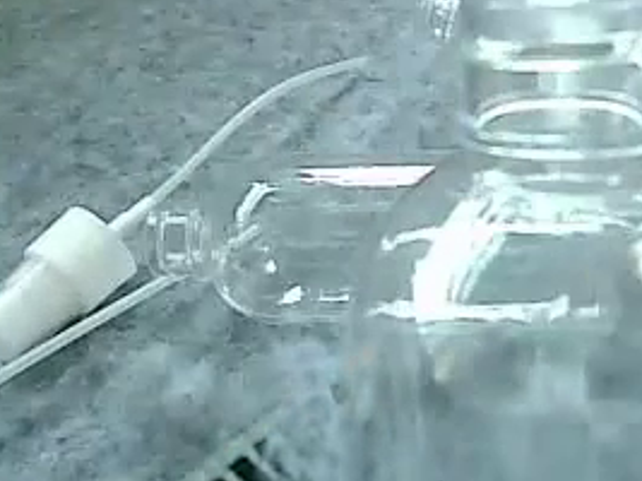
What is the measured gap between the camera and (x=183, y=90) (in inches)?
13.60

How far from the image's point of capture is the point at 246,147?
32.1cm

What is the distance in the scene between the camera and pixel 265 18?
370mm

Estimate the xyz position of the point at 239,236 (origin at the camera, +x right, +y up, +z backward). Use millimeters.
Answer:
(-22, 1, -295)

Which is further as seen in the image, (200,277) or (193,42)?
(193,42)

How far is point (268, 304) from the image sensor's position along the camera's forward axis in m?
0.275

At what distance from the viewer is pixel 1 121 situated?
1.137ft

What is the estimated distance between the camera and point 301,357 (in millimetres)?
262

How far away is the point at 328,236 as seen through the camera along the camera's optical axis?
0.951 feet

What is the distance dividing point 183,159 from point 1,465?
4.15 inches

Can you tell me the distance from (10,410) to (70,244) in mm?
41

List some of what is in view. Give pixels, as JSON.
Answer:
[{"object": "open bottle", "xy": [568, 378]}]

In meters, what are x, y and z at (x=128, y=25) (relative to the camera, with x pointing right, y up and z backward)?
(-0.065, 0.073, -0.376)

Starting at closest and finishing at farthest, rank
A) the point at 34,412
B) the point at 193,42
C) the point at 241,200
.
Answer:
1. the point at 34,412
2. the point at 241,200
3. the point at 193,42

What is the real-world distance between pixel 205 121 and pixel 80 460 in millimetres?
120

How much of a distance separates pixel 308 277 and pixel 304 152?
0.051 metres

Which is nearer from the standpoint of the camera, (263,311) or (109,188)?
(263,311)

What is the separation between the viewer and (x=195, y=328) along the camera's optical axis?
273mm
